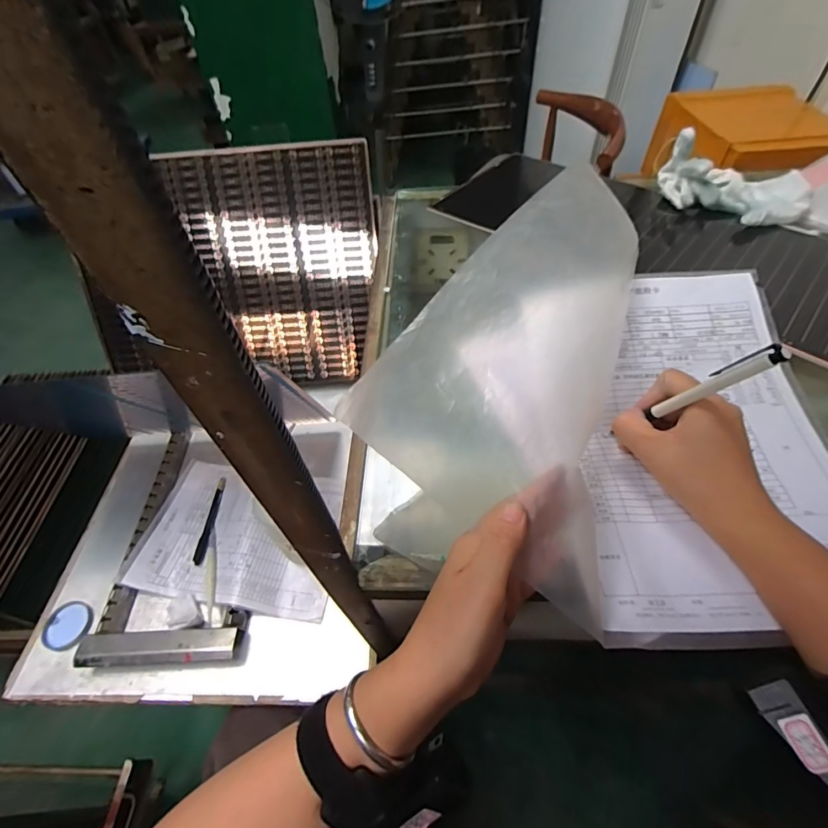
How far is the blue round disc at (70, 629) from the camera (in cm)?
58.7
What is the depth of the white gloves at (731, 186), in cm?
54.3
